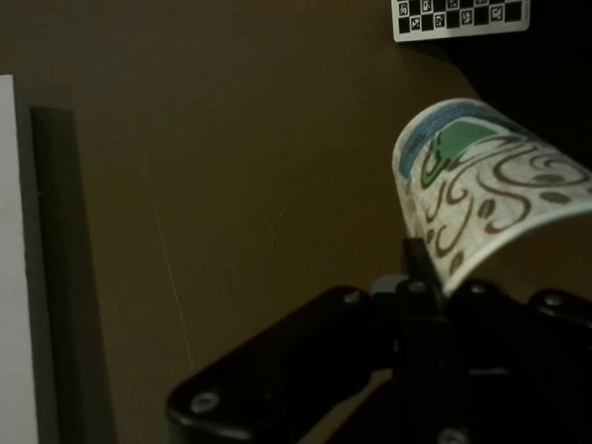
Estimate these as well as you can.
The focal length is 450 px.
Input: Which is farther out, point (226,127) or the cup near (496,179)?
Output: Point (226,127)
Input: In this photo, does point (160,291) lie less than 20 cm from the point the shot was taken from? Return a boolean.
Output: False
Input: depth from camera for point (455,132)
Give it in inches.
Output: 6.6 in
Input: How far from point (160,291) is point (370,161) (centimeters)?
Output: 26.3 cm
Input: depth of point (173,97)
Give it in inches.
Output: 21.4 in
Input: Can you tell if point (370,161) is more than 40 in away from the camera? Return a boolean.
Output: False
